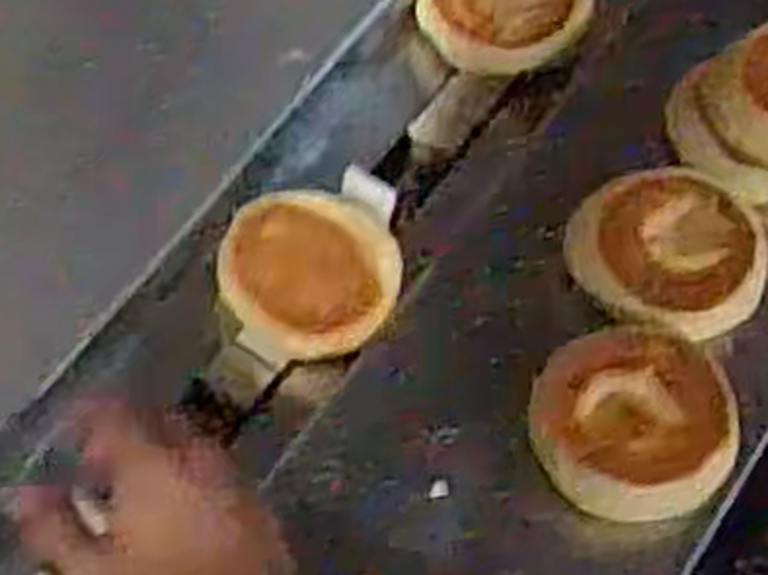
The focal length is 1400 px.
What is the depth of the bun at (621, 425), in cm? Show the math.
Edges: (526, 422), (739, 422)
Real size ≈ 8.8 cm
Apparent size = 739 − 526 = 213 px
Distance = focal length × real size / apparent size = 1400 × 8.8 / 213 = 57.8 cm
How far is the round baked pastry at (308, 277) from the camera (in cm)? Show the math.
Edges: (214, 277), (403, 277)
Real size ≈ 8.8 cm
Apparent size = 403 − 214 = 189 px
Distance = focal length × real size / apparent size = 1400 × 8.8 / 189 = 65.2 cm
